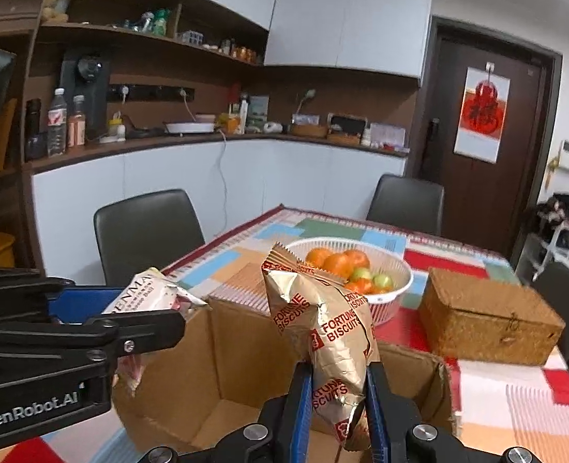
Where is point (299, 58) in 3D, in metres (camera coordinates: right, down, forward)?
(0.051, -1.100, 1.815)

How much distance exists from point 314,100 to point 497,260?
1.681 m

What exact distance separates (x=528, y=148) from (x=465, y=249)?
5.046ft

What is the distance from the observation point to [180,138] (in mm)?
1311

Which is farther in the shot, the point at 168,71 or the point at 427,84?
the point at 427,84

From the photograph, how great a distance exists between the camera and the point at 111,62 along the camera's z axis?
122.1 cm

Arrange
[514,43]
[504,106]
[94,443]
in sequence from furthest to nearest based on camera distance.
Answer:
[504,106]
[514,43]
[94,443]

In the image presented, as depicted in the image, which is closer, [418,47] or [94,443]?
[94,443]

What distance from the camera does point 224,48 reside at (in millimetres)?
1898

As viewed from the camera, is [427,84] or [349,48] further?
[427,84]

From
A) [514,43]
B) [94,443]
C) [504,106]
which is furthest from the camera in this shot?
[504,106]

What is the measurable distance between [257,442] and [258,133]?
2.026 m

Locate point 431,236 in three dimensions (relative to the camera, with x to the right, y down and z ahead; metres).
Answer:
(0.519, 0.008, 1.050)

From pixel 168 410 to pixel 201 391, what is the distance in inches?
2.31

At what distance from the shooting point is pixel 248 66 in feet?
6.513

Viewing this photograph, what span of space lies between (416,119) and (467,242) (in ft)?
3.312

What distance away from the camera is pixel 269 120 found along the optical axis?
7.564 ft

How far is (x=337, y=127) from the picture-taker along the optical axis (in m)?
2.032

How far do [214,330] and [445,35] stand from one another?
2.448 m

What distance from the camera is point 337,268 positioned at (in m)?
0.577

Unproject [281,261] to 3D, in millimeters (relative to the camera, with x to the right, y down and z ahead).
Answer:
(-1, 11, 118)

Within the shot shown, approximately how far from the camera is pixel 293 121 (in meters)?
2.124

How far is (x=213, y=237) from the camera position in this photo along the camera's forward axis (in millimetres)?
1670
